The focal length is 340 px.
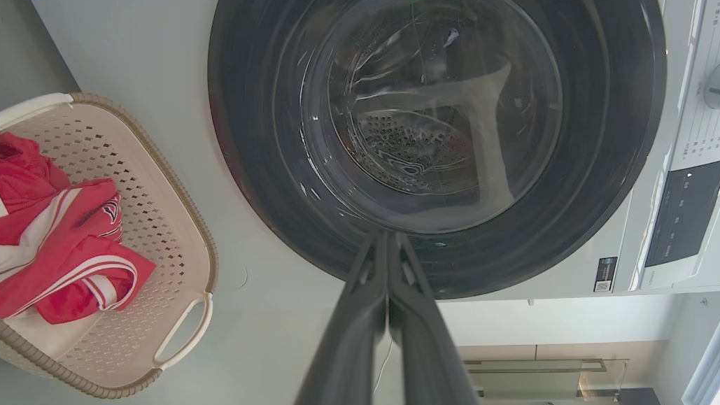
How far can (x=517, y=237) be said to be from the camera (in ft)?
1.315

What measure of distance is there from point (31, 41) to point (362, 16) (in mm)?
384

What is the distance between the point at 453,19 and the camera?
35.6 centimetres

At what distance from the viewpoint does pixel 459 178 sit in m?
0.438

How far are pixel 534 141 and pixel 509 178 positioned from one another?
52mm

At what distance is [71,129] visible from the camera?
1.139 feet

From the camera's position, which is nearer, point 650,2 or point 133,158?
point 650,2

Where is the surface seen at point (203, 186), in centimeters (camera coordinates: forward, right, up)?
(46.0, -20.2, 2.0)

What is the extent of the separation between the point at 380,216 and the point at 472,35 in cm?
25.1

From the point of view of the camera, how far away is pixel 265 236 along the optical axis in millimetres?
490

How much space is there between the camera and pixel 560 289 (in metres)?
0.454

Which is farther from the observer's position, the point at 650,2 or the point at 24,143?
the point at 24,143

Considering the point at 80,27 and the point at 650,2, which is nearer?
the point at 650,2

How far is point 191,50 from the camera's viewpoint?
14.94 inches

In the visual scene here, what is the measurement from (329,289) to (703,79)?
0.520 meters

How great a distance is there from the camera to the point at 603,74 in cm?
29.1

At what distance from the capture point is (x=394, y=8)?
0.360 meters

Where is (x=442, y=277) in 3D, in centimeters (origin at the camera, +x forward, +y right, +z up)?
(44.3, 11.1, -10.1)

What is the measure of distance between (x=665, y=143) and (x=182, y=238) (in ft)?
1.922

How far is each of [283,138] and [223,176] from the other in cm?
10.7

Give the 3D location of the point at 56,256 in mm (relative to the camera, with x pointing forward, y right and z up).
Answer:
(336, -286, -51)
